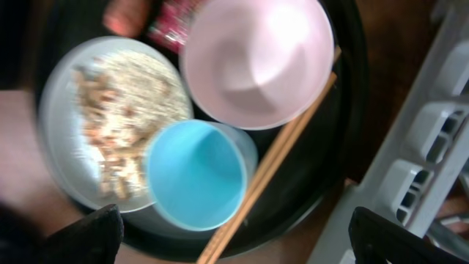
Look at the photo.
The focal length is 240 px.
Which way should the end effector shift to line up with the wooden chopstick near x=286, y=139, left or right?
Answer:
right
How far forward along the approach axis does the wooden chopstick near x=286, y=139 sit relative to the gripper's fingertips in centimeters? No need to be exact.
Answer:
12
